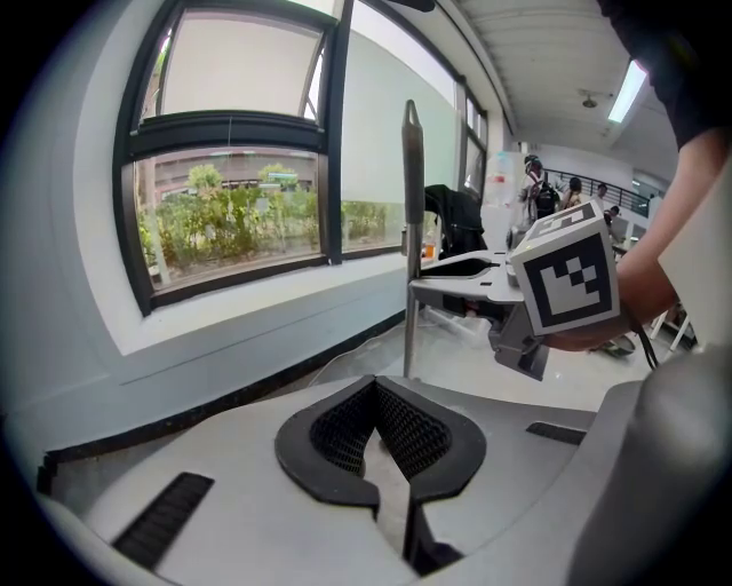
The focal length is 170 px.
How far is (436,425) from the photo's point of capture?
0.06 metres

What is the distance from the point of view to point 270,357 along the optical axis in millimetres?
566

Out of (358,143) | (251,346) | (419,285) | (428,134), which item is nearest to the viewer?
(419,285)

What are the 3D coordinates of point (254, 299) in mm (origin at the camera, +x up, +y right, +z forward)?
(-25, -420, 551)

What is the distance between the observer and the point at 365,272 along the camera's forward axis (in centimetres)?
83.7

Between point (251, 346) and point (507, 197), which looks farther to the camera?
point (507, 197)

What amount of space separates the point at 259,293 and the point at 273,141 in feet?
2.13

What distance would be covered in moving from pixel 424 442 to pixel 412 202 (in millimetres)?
182

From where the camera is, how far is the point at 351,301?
2.487 ft

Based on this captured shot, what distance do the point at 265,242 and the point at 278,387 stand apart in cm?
66.1

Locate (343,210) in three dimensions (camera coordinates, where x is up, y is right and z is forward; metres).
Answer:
(0.479, -0.166, 0.948)

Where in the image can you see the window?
[229,195]

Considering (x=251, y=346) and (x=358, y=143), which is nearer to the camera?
(x=251, y=346)

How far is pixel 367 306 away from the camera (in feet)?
2.76

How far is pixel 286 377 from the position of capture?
2.082ft

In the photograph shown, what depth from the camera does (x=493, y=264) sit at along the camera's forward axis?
162mm

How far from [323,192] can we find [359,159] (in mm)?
341

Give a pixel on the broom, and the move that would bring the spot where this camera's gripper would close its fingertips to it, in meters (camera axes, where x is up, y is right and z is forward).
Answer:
(412, 230), offset (0.118, 0.034, 0.063)

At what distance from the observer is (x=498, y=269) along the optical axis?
14.9 cm
